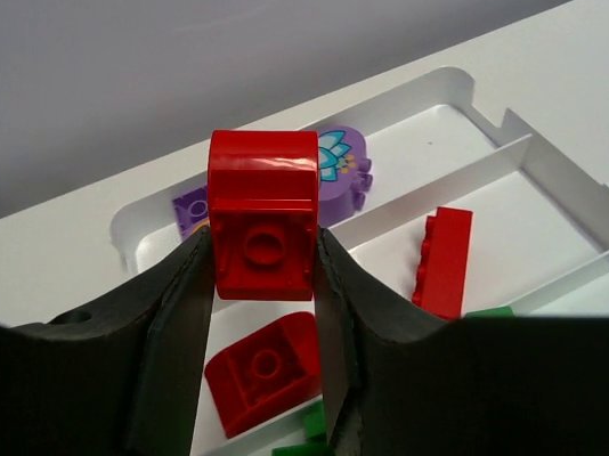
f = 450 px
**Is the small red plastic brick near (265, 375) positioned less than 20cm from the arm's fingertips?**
Yes

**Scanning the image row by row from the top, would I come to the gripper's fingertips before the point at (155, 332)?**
Yes

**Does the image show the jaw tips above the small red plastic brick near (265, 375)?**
Yes

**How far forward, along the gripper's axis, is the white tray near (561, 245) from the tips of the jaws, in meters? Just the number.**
0.055

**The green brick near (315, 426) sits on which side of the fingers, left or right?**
right

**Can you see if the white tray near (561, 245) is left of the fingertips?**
No

